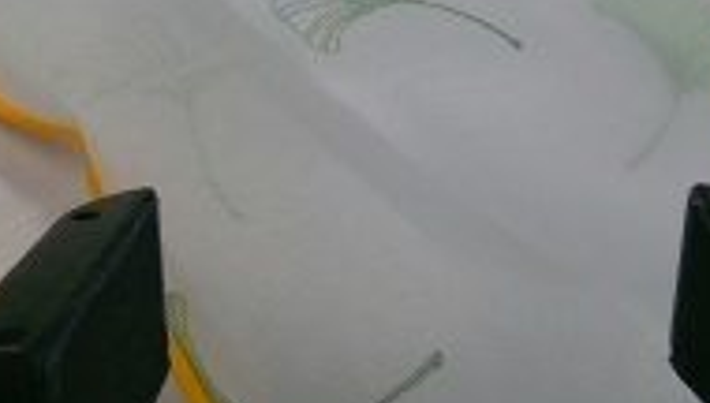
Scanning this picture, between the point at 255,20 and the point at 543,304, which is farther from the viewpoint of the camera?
the point at 255,20

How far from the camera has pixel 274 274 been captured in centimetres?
15.5

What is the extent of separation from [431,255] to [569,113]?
0.058m

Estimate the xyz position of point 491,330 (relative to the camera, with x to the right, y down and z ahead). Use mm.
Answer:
(27, 25, 159)

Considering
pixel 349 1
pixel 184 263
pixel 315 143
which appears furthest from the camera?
pixel 349 1

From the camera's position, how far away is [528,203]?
0.179m

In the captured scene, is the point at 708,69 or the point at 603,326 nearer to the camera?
the point at 603,326

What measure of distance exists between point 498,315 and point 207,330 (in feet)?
0.187

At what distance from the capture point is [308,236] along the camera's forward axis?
0.529ft

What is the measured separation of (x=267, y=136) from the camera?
17.2 centimetres

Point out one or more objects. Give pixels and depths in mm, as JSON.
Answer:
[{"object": "fabric", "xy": [461, 110], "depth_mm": 189}]

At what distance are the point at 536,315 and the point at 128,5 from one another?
11.3 centimetres

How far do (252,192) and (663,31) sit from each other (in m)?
0.128

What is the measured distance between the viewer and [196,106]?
0.172 metres

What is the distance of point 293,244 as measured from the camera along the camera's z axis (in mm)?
160

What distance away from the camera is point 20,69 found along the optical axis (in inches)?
6.62

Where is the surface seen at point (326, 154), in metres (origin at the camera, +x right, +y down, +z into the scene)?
(-0.006, -0.010, 0.173)

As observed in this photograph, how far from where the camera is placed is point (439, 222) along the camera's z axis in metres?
0.170
